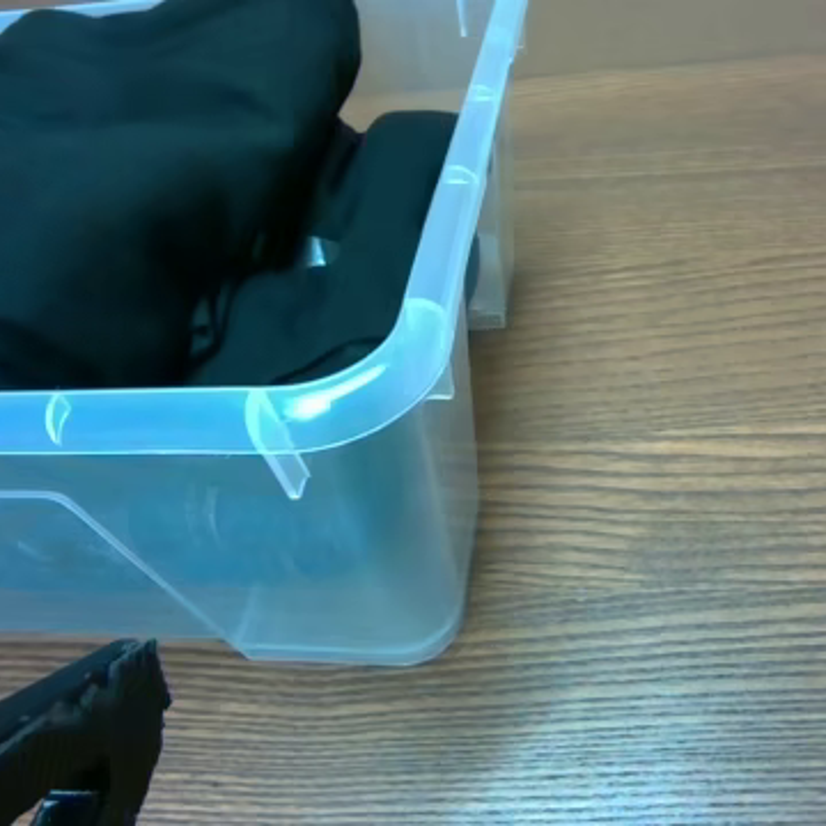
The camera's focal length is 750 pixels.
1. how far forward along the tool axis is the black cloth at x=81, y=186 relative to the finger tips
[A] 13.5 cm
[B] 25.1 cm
[A]
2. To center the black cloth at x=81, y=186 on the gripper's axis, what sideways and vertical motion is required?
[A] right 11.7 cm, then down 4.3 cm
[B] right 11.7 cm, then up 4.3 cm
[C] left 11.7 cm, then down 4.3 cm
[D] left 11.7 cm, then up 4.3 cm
[D]
